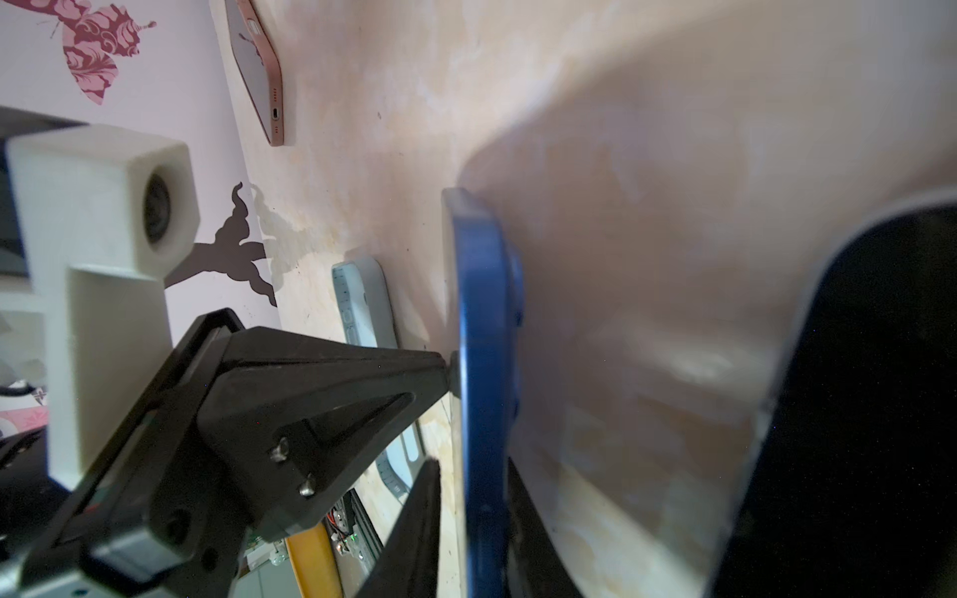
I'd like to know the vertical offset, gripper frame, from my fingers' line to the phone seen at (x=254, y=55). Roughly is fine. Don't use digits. Up by five inches.
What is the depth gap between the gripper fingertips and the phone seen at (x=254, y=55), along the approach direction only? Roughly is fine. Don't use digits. Ten inches.
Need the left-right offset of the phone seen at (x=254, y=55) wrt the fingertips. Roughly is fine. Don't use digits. Left by seven inches.
